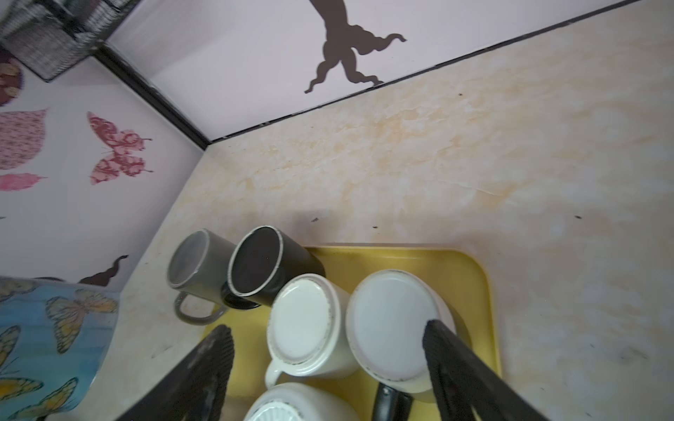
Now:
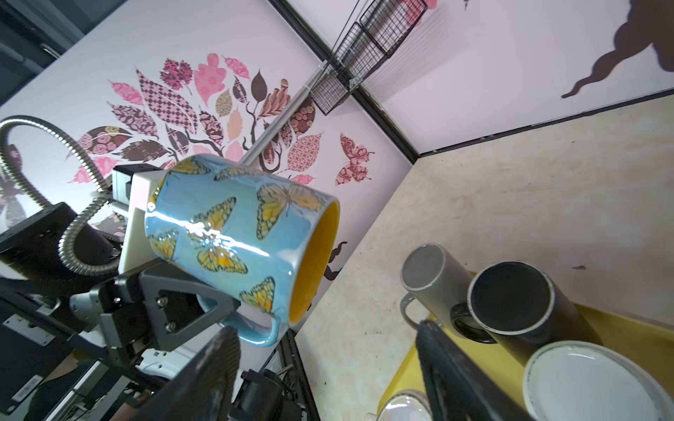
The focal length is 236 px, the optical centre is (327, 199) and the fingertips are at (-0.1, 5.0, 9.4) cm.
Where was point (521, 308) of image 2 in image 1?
[264, 266]
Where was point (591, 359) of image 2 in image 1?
[300, 287]
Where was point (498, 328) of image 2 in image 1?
[249, 291]
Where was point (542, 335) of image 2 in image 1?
[279, 282]
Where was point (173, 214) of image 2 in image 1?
out of view
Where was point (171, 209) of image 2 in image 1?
out of view
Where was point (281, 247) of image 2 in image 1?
out of view
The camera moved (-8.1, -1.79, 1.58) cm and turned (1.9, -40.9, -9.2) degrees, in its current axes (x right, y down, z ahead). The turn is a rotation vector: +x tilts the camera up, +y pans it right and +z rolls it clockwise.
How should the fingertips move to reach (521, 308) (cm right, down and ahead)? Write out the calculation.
Same point in image 1: (264, 266)
Lens distortion: small
Without the rotation = (264, 266) rotated by (-1.9, 40.9, 9.2) degrees = (429, 282)
Parallax in x = 429 - 521 = -92 px
Pixels from centre = 429 - 327 = 102 px
Depth = (focal length × move right - pixels from centre × move ahead) / parallax = (236 × (-8.1) - 102 × 1.58) / (-92) = (-1911.6 - 161.16) / (-92) = -2072.76 / (-92) = 22.5 cm
Right of the camera ≈ 18.5 cm
Down from the camera ≈ 9.7 cm
Offset = (right, down, depth) - fingertips = (18.5, 9.7, 22.5) - (-0.1, 5.0, 9.4) = (18.6, 4.7, 13.1) cm
Between the fingers? no
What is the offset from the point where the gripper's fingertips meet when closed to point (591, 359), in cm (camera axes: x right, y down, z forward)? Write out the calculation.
Same point in image 1: (300, 287)
Lens distortion: small
Without the rotation = (300, 287) rotated by (-1.9, 40.9, 9.2) degrees = (469, 322)
Parallax in x = 469 - 591 = -122 px
Pixels from centre = 469 - 327 = 142 px
Depth = (focal length × move right - pixels from centre × move ahead) / parallax = (236 × (-8.1) - 142 × 1.58) / (-122) = (-1911.6 - 224.36) / (-122) = -2135.96 / (-122) = 17.5 cm
Right of the camera ≈ 19.6 cm
Down from the camera ≈ 11.1 cm
Offset = (right, down, depth) - fingertips = (19.6, 11.1, 17.5) - (-0.1, 5.0, 9.4) = (19.7, 6.1, 8.1) cm
Between the fingers? no
